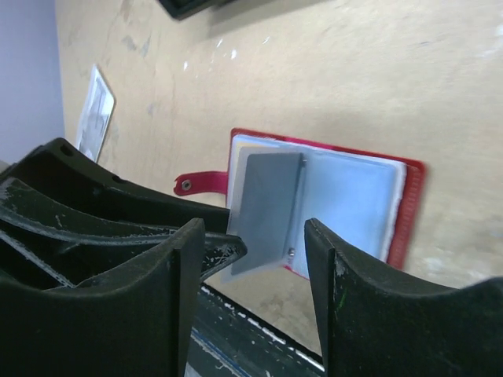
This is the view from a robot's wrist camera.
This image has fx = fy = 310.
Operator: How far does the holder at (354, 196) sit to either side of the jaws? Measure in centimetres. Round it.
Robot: right 6 cm
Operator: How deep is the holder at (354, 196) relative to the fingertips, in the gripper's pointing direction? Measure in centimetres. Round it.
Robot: 4 cm
